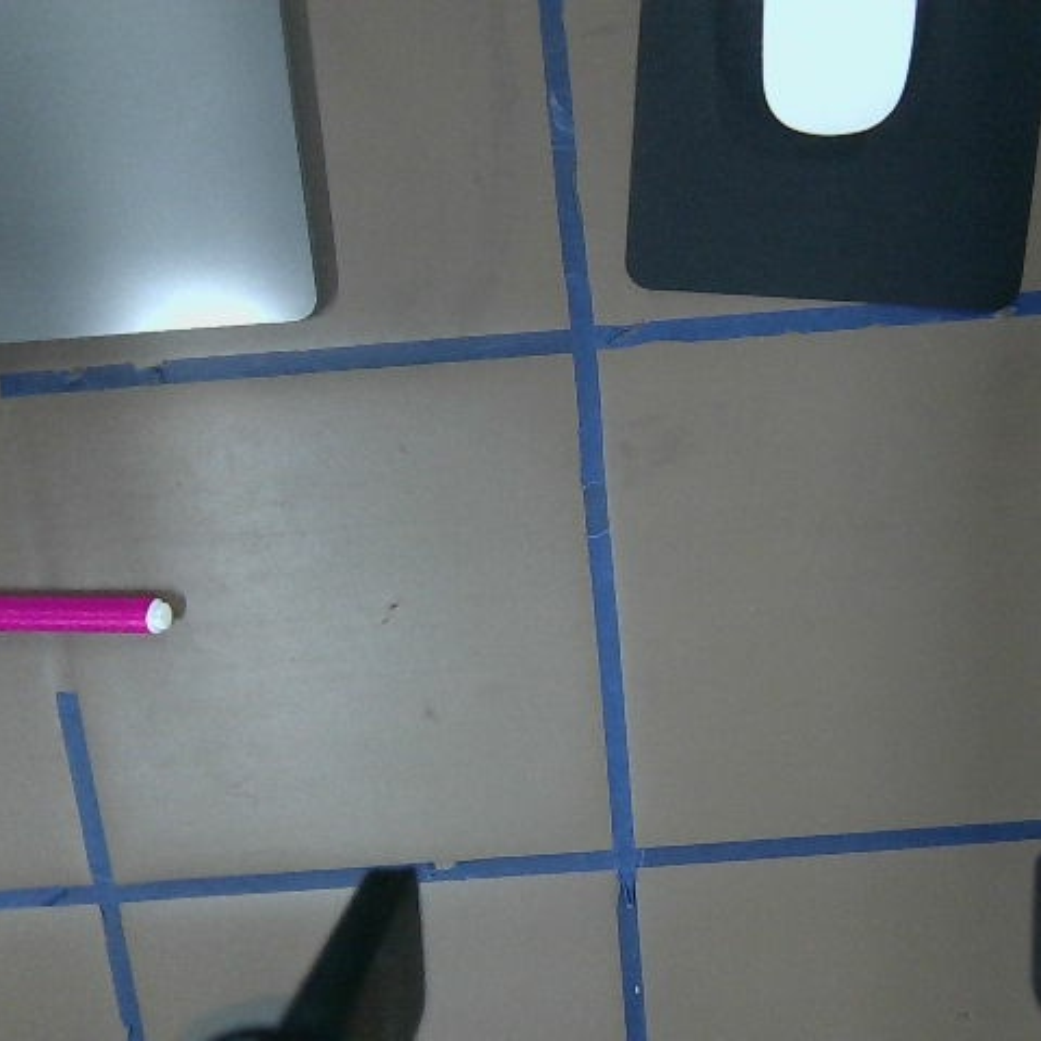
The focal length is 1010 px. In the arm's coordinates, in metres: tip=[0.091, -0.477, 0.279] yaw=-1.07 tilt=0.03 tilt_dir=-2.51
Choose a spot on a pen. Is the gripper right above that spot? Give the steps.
Pen: pixel (59, 614)
Going straight down, the gripper lands at: (677, 572)
Error right in the picture ≈ -0.267 m
Error up in the picture ≈ -0.011 m
Picture right, in the arm's axes = (cos(yaw), sin(yaw)) = (cos(-1.07), sin(-1.07)) = (0.480, -0.877)
Picture up, in the arm's axes = (-sin(yaw), cos(yaw)) = (0.877, 0.480)
Move = error right · picture right + error up · picture up = -0.267 · (0.480, -0.877) + (-0.011) · (0.877, 0.480) = (-0.138, 0.229) m
Target = tip + move = (0.091, -0.477) + (-0.138, 0.229) = (-0.047, -0.248) m
Distance to move = √((-0.138)² + 0.229²) = 0.267 m
Lined up (within 0.02 m)? 0.267 ≥ 0.02, so no
